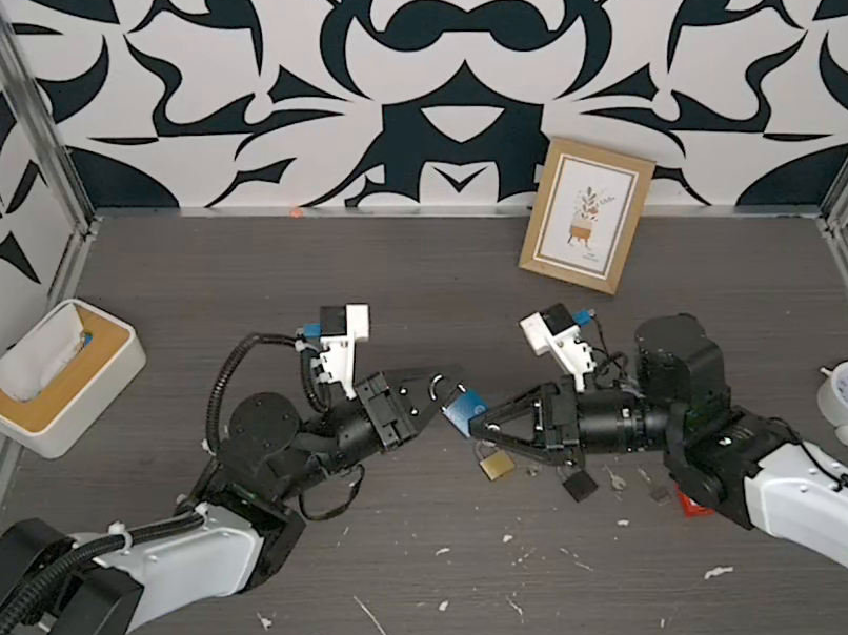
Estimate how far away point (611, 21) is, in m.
1.051
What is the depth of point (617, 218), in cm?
110.4
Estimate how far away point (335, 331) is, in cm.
74.5
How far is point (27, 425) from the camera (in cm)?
93.7
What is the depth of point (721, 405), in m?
0.659
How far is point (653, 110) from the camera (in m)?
1.168
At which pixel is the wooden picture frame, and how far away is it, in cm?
(587, 209), 111.7 cm
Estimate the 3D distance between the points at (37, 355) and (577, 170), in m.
0.743
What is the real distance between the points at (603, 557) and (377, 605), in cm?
25.9
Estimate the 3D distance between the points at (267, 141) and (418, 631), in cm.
71.2
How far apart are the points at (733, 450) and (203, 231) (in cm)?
87.3
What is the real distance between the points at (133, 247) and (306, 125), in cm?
33.8
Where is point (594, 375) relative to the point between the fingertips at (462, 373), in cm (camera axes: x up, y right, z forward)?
-0.1, 12.3, -1.4
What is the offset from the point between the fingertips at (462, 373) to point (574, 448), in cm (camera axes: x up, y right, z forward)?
-5.7, 9.3, -7.6
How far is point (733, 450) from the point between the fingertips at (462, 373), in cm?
25.1
